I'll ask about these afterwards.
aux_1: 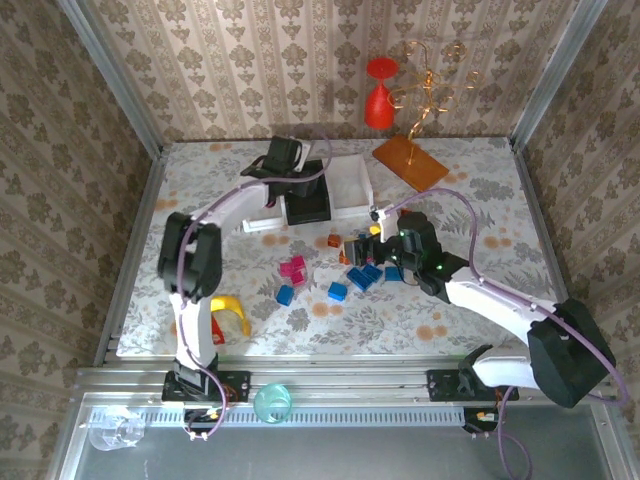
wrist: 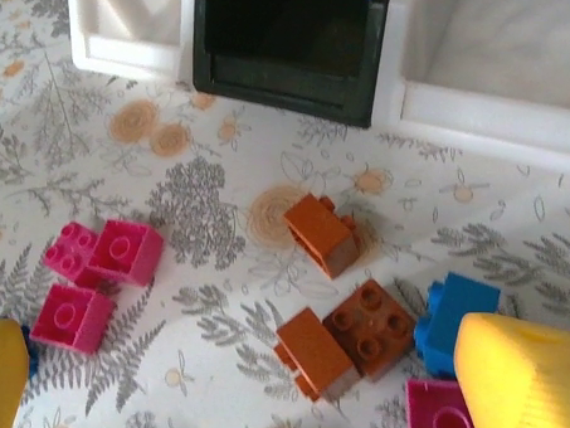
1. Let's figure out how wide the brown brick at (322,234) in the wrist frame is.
Probably around 24 mm.
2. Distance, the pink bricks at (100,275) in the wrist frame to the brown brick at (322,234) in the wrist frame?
137 mm or so.
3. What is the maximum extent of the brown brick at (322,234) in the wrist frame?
It's 42 mm long.
